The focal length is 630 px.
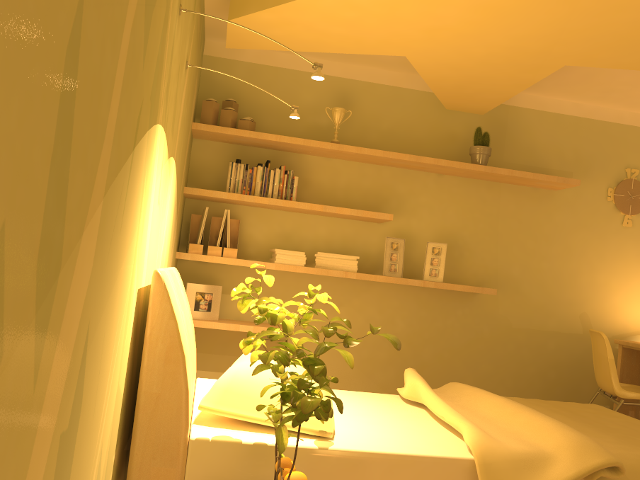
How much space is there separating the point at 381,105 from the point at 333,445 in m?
2.85

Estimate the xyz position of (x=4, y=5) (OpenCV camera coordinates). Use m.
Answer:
(-0.28, -0.21, 0.56)

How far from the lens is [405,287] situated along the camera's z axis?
14.3ft

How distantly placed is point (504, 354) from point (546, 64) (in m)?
2.09

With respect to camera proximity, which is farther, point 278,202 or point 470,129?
point 470,129

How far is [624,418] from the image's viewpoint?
117 inches

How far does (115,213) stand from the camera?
1.31 metres

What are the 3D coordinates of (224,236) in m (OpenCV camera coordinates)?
(-0.64, -0.02, 4.15)

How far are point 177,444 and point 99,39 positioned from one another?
4.49 ft

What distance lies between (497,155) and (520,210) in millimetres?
428

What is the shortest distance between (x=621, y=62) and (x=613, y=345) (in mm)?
2297

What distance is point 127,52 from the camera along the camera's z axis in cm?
123

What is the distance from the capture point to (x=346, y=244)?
4289 mm

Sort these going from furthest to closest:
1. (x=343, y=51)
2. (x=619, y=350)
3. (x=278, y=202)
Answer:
1. (x=619, y=350)
2. (x=278, y=202)
3. (x=343, y=51)

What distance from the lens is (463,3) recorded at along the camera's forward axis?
2.70 m

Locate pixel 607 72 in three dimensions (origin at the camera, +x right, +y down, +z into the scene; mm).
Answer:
(1801, -1051, 3974)

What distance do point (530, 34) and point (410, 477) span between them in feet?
6.75

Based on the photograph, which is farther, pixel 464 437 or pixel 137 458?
pixel 464 437

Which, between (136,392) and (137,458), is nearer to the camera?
(137,458)

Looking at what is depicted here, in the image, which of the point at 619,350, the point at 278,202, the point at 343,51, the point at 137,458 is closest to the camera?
the point at 137,458

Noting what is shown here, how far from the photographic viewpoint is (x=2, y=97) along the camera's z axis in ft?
1.90

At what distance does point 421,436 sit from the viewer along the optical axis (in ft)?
7.60

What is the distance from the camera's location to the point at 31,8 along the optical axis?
0.63m
